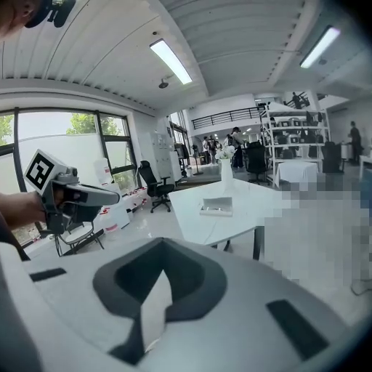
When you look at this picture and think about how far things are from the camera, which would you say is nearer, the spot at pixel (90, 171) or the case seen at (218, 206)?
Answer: The case seen at (218, 206).
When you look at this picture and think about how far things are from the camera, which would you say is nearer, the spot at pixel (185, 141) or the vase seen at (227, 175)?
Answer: The vase seen at (227, 175).
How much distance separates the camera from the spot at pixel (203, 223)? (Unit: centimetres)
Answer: 49.5 cm.
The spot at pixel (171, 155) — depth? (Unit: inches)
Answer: 139.9 in.
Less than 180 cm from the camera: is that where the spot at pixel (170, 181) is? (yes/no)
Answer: No.
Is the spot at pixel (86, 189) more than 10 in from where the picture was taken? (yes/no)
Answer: No.
